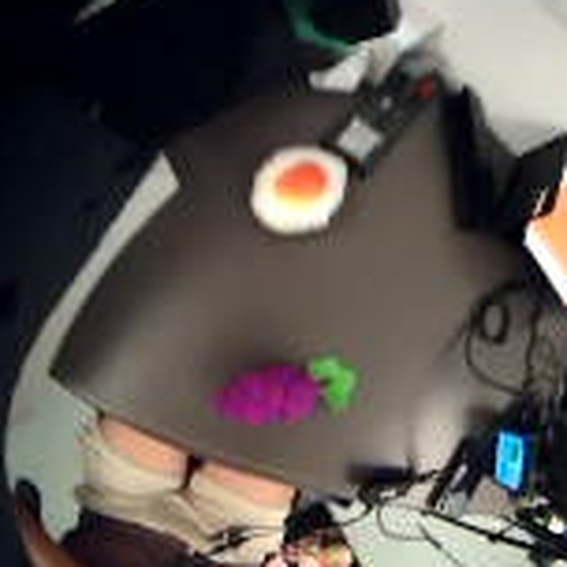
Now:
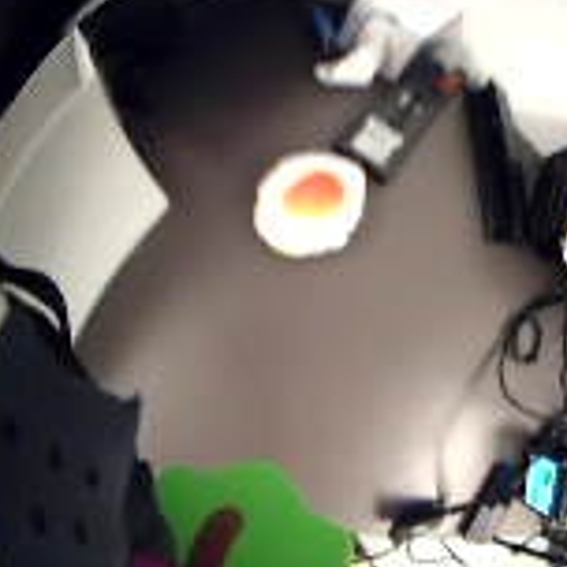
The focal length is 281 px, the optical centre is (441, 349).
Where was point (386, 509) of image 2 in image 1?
[355, 473]
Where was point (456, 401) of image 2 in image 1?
[426, 375]
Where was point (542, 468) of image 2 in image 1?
[510, 443]
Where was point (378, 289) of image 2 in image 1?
[355, 267]
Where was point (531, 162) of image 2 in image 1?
[502, 160]
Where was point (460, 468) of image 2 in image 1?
[430, 438]
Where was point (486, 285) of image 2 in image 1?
[456, 269]
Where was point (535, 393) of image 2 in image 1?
[503, 372]
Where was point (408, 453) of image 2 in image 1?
[378, 421]
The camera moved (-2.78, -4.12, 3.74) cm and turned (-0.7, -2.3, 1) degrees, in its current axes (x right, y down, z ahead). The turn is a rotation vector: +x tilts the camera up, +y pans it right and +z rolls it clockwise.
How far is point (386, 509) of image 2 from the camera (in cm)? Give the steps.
In image 1: (355, 473)
Lens distortion: too large to triangulate
Estimated depth: about 34.7 cm
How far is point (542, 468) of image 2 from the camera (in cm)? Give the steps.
In image 1: (510, 443)
Lens distortion: too large to triangulate
Estimated depth: about 45.8 cm
